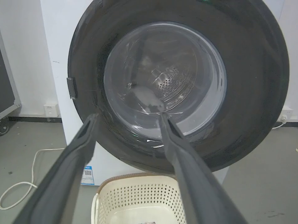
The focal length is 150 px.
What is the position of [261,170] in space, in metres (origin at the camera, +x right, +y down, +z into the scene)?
(0.562, 0.294, 0.812)

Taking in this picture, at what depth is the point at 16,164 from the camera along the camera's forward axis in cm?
71.6

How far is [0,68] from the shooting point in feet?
2.685

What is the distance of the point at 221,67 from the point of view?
400 mm

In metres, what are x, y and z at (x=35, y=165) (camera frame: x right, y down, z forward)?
(-0.587, 0.283, 0.722)

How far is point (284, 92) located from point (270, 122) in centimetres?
6.6

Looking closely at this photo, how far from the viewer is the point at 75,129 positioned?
0.487 metres

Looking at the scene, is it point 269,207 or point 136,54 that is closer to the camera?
point 136,54

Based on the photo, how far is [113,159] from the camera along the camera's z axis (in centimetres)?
56.1

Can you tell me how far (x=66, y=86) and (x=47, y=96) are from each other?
76.0 cm

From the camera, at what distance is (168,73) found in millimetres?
463

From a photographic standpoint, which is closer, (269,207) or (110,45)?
(110,45)

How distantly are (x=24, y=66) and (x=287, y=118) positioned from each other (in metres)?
1.841

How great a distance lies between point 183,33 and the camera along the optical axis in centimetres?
38.3

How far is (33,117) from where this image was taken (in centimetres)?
107.1

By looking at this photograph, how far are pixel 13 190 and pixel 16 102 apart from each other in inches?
26.50

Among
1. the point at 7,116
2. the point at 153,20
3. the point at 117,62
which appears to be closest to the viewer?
the point at 153,20
